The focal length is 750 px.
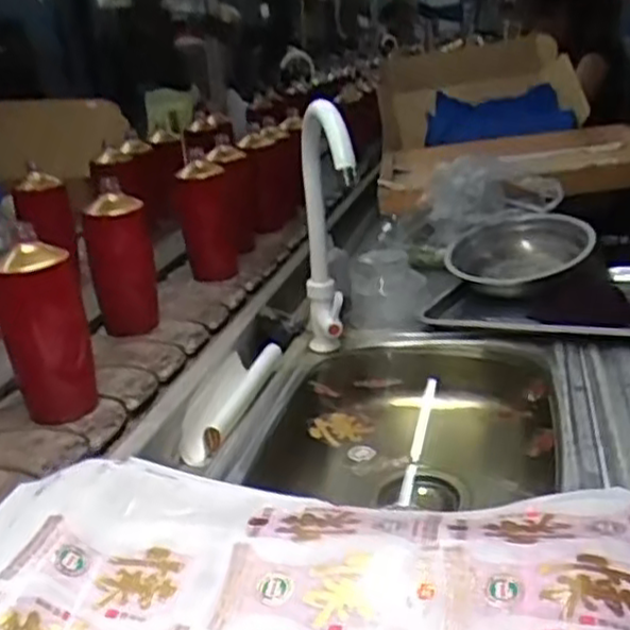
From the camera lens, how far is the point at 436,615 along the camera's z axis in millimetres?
495

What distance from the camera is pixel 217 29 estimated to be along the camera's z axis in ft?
7.41

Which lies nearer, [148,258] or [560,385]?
[560,385]

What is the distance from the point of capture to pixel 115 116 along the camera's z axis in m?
1.92

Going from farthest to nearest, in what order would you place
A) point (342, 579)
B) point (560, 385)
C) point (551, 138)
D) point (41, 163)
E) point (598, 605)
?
point (41, 163)
point (551, 138)
point (560, 385)
point (342, 579)
point (598, 605)

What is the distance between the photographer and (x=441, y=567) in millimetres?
529

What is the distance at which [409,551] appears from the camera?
550 millimetres

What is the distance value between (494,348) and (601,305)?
184mm

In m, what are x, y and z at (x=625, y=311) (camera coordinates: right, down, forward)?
(0.416, -0.004, 1.010)

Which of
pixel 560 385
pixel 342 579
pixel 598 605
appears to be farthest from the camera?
pixel 560 385

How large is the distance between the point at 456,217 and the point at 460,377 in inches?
12.83

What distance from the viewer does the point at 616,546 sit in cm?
52.6

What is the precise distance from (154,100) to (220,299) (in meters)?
1.19

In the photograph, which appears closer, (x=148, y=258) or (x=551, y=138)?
(x=148, y=258)

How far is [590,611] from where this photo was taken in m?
0.47

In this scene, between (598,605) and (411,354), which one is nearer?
(598,605)

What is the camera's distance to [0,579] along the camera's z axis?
0.54 meters

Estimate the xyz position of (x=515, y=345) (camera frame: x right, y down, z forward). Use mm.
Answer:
(247, 38, 927)

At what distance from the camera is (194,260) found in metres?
1.26

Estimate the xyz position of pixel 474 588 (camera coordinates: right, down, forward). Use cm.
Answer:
(10.8, 18.6, 50.8)

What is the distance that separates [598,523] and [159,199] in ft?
3.81

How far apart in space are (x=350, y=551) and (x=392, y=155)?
1204 mm

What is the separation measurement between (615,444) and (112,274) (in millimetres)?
671
